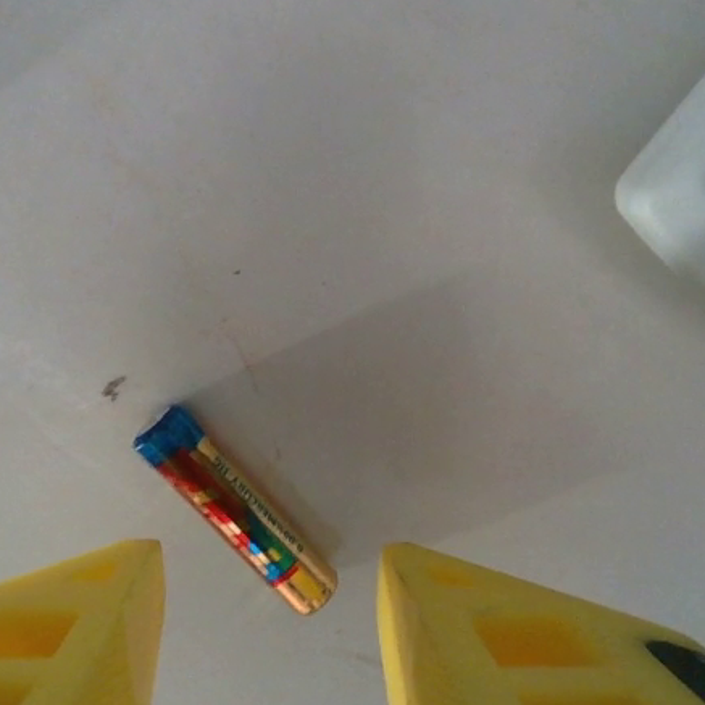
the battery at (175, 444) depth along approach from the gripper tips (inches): 0.5
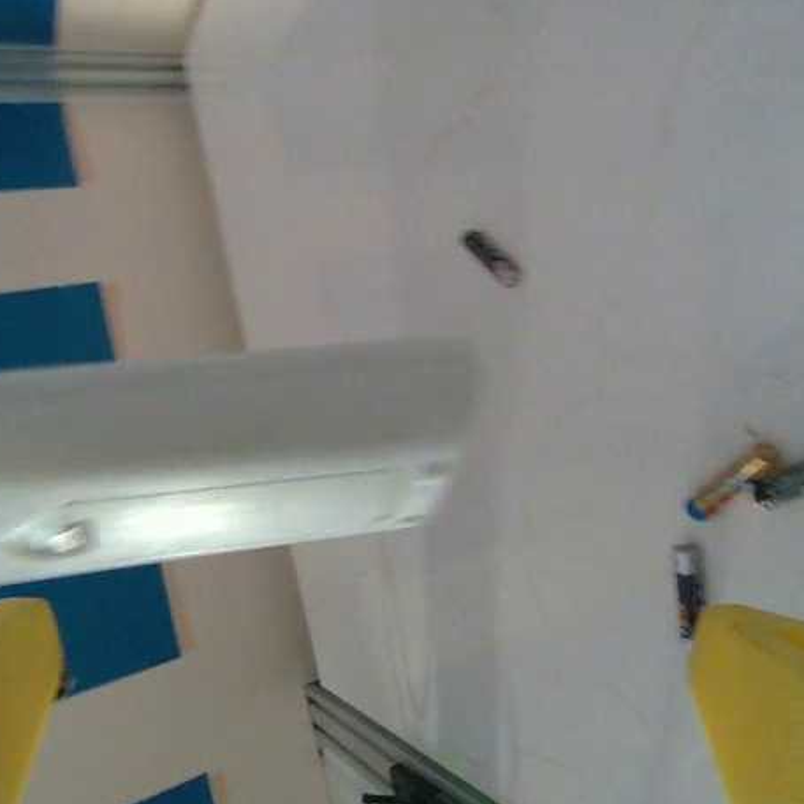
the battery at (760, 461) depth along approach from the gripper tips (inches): 5.4
